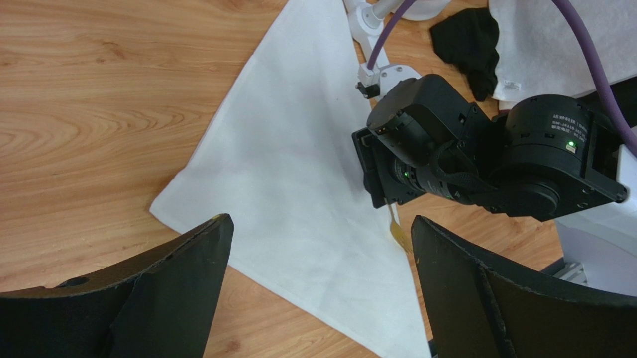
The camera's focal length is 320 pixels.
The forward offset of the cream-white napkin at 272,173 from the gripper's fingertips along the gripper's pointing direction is 19.5cm.
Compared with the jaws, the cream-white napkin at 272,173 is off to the left.
